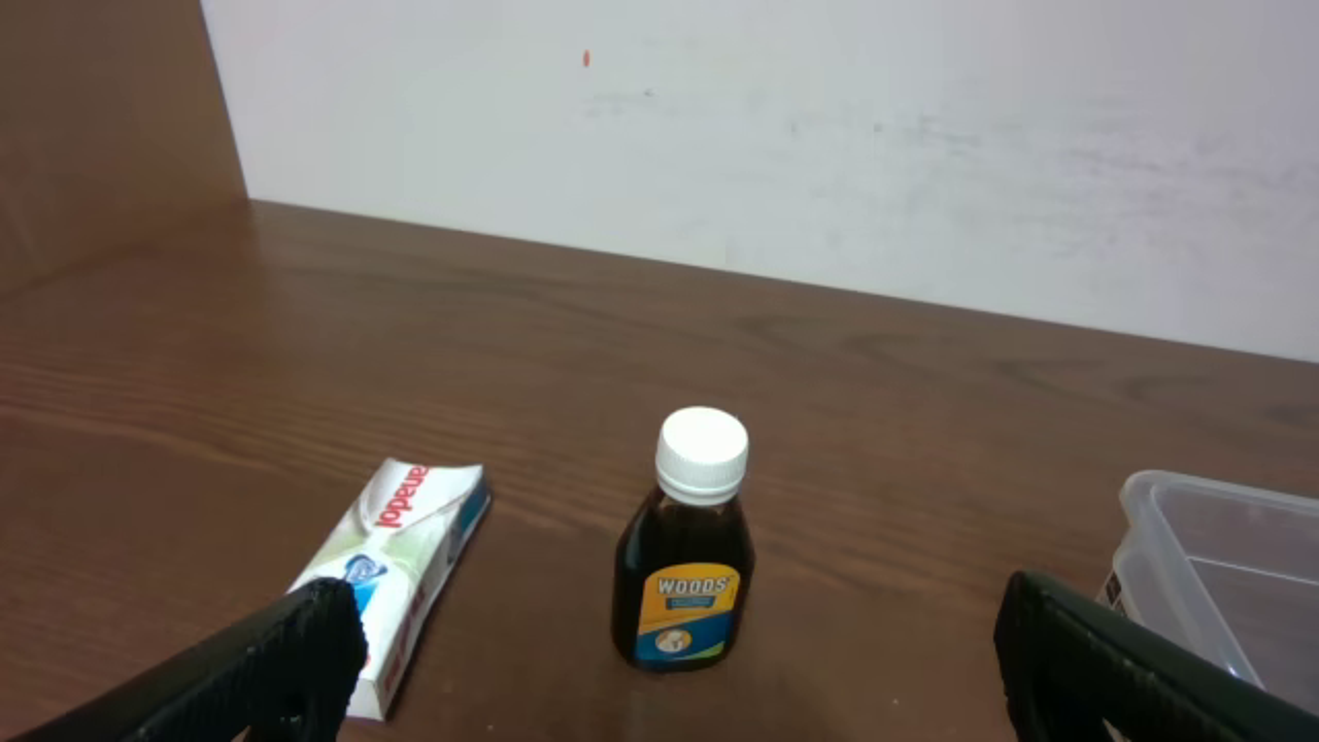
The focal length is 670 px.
What gripper opening do I need for the white cap?
That'd be about 3 centimetres.
Let's figure out how wide the bottle is.
5 centimetres or so.
So which is further, the bottle or the white toothpaste box?
The white toothpaste box is further away.
Between the white toothpaste box seen at (392, 549) and the bottle seen at (685, 557), how far is it?
I get 12 centimetres.
Could you tell me how far apart the white cap seen at (703, 433) and the container seen at (1216, 559) really are?
Around 20 centimetres.
What's the depth of the container seen at (1216, 559) in this frame?
Around 25 centimetres.
